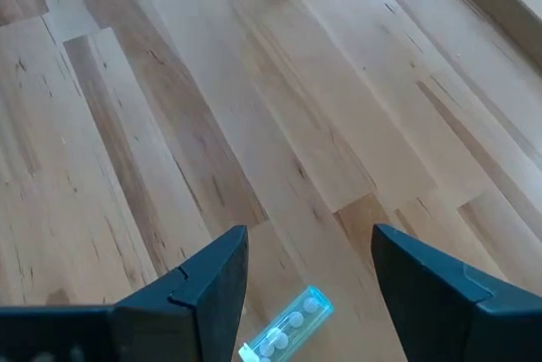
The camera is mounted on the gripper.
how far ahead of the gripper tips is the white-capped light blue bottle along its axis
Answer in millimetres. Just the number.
64
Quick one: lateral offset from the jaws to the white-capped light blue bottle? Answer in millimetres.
left by 14
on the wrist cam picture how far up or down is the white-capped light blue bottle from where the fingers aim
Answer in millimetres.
down by 115
